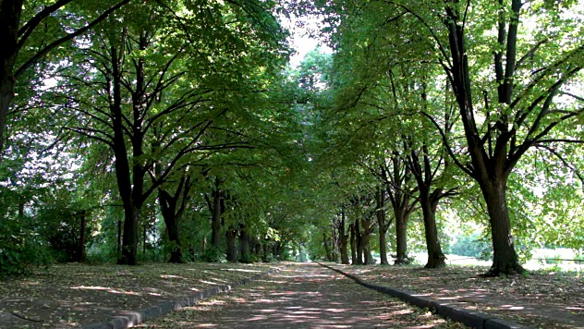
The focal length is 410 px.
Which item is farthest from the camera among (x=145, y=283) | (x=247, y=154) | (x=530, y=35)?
(x=247, y=154)

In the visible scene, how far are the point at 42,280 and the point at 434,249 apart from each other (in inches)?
559

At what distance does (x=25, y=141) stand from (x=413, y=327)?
16.6 meters

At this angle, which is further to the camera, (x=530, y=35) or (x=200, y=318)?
(x=530, y=35)

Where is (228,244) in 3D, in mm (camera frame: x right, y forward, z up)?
(-4895, 32094, -6186)

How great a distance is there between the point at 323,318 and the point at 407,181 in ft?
50.8

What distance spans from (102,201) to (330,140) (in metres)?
18.0

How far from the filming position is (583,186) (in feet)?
48.3

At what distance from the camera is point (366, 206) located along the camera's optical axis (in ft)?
99.5

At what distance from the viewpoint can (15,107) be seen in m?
14.3

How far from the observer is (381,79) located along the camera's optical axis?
13867mm

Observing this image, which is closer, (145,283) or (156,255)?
(145,283)

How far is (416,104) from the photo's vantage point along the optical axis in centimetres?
1408

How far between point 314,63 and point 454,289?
57.3ft

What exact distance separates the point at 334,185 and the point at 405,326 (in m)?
17.9

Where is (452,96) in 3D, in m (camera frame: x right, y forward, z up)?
(5.85, 15.14, 2.48)

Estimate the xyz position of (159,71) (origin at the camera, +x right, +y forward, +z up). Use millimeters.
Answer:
(-5047, 15790, 3535)

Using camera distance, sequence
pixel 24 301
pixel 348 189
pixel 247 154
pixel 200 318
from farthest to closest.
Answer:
pixel 348 189 → pixel 247 154 → pixel 200 318 → pixel 24 301

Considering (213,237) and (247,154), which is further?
(213,237)

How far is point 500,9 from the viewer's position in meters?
9.63

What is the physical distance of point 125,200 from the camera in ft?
53.3

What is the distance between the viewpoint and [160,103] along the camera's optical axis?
60.1 feet

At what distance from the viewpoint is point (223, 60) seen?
10.7 meters
